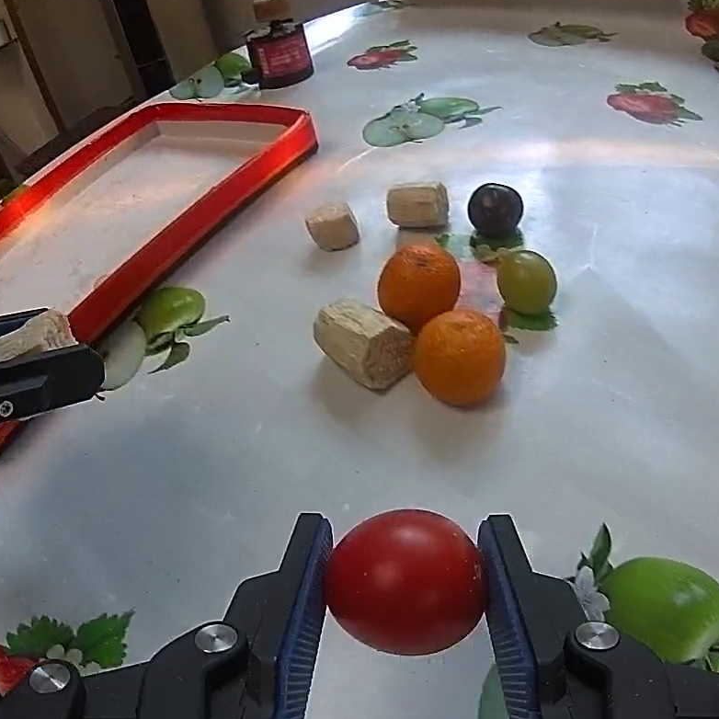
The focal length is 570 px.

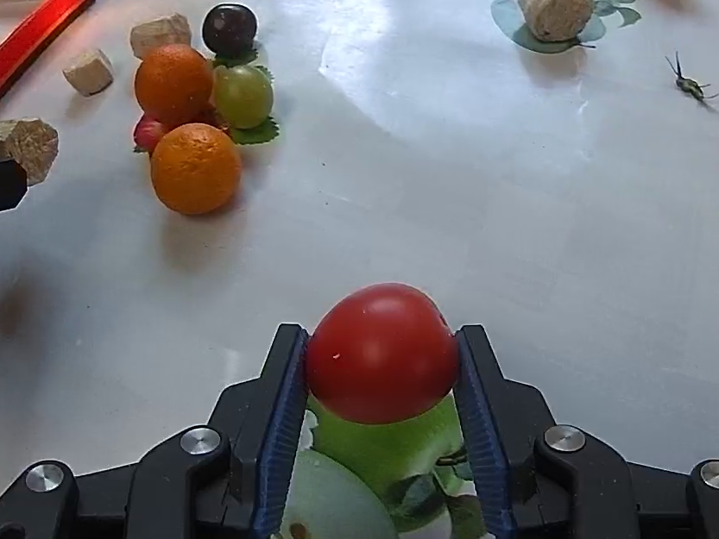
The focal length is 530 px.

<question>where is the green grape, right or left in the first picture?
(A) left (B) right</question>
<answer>(B) right</answer>
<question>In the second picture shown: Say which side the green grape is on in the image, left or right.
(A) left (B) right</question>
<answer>(A) left</answer>
